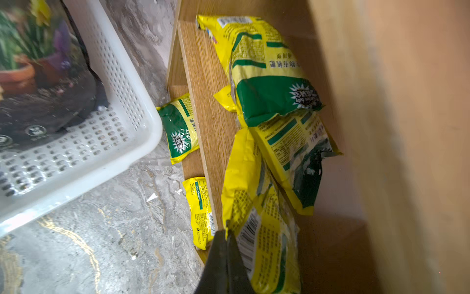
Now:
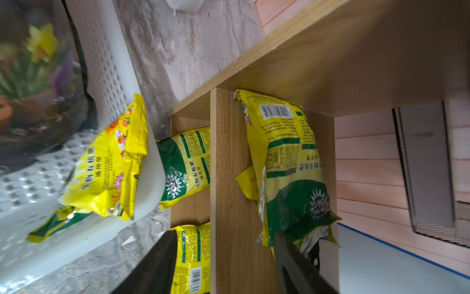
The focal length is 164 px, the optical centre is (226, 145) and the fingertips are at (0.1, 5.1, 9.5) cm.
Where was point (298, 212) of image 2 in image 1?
[277, 99]
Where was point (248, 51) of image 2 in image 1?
out of view
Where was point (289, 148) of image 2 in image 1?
[249, 41]
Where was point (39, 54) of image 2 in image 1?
[41, 18]
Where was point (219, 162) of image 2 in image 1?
[193, 81]
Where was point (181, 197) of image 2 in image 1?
[188, 151]
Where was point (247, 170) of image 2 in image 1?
[224, 88]
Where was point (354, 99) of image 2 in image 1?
out of view
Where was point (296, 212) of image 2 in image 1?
[274, 99]
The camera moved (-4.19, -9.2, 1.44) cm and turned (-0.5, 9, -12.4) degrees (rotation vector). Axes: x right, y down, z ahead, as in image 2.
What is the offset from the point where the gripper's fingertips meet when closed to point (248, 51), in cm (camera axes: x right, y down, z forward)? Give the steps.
Match in image 1: out of view, so can't triangulate
Depth by eye ≈ 12.7 cm
Right of the camera ≈ 1.7 cm
Down from the camera ≈ -6.8 cm
Offset = (right, down, depth) - fingertips = (1.7, -6.8, 12.7) - (0.1, 5.1, 9.5) = (1.6, -11.9, 3.2) cm
Is that point where the fingertips would close? no
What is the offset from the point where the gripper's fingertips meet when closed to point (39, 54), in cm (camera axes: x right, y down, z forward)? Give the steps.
Match in image 1: (41, 18)
Lens distortion: small
Corrected for the turn = (41, 18) rotated by (0.5, -9, 12.4) degrees = (10, -60)
Shift in y = -60 - 54 = -114 px
Pixels from centre = -60 - 145 = -205 px
Depth = (focal length * move down - pixels from centre * move ahead) / shift = (164 * (-9.2) - (-205) * 1.44) / (-114) = (-1508.8 - (-295.2)) / (-114) = -1213.6 / (-114) = 10.6 cm
Right of the camera ≈ -12.1 cm
Down from the camera ≈ -5.5 cm
Offset = (right, down, depth) - fingertips = (-12.1, -5.5, 10.6) - (0.1, 5.1, 9.5) = (-12.2, -10.6, 1.1) cm
Is that point where the fingertips would close? no
